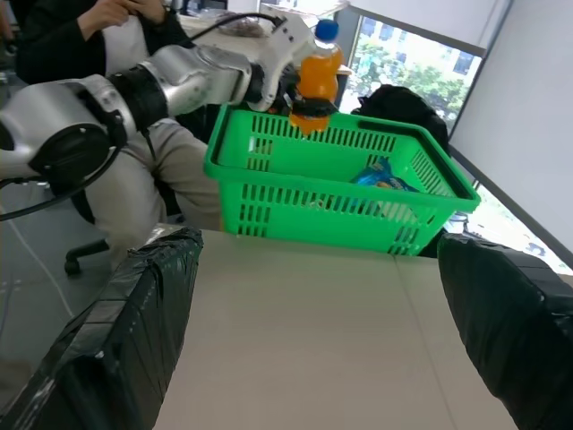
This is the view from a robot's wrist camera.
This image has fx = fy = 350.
(1) Could you estimate how far point x=405, y=141 is from the camera?
a: 35.8cm
b: 73.0cm
c: 25.1cm
d: 51.2cm
Solution: b
(2) Point x=504, y=315 or point x=219, y=156: which one is farther away from the camera?
a: point x=504, y=315
b: point x=219, y=156
Solution: b
(3) Determine the distance from point x=261, y=64 to point x=502, y=354.
a: 29.4cm
b: 42.3cm
c: 60.8cm
d: 20.5cm
Solution: b
(4) What's the depth to point x=261, y=64?
a: 43.2cm
b: 24.8cm
Solution: a
(5) From this vantage point, how far off is point x=105, y=92?
a: 7.1cm
b: 3.3cm
c: 31.9cm
d: 15.0cm
Solution: c
(6) Please determine whether point x=502, y=354 is closer to the camera than point x=289, y=219.
a: No
b: Yes
Solution: b
(7) How far apart, point to point, are point x=219, y=156 and point x=105, y=92?
a: 20.1cm
b: 9.5cm
c: 89.1cm
d: 42.3cm
Solution: a
